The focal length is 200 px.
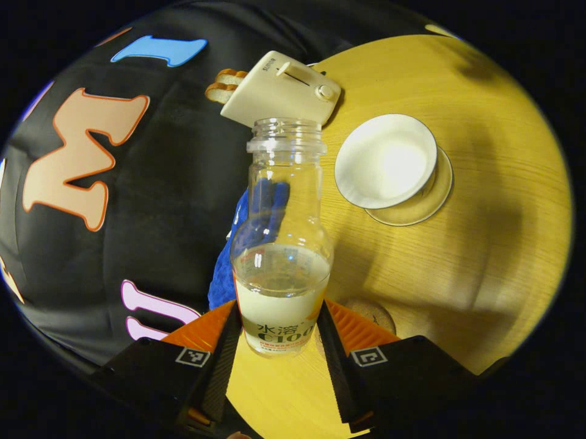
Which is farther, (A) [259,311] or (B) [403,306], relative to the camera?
(B) [403,306]

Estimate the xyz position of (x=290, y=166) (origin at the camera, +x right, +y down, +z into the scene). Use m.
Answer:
(-0.001, -0.027, 0.083)

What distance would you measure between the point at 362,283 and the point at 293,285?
101mm

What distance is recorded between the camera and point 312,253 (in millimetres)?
93

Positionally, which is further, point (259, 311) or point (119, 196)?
point (119, 196)

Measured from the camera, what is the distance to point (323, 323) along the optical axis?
11.0 cm

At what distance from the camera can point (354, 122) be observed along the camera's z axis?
0.239m

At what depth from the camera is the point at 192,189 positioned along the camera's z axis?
42.2 cm

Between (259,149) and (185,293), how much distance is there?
51.7cm

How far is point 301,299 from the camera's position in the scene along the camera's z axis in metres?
0.094

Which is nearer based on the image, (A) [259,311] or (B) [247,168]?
(A) [259,311]

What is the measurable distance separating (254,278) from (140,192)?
42.0cm

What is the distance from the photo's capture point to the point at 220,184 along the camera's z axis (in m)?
0.455

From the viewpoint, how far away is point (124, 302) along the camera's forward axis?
1.051 ft

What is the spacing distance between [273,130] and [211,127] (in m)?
0.417

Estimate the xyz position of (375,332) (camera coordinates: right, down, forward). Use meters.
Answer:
(0.047, 0.070, 0.084)

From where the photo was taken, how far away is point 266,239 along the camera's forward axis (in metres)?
0.090

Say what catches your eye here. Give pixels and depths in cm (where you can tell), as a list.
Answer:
- water bottle (281, 244)
- cream toaster (281, 89): 21.8 cm
- cork coaster (375, 313): 13.9 cm
- blue towel (223, 274): 34.1 cm
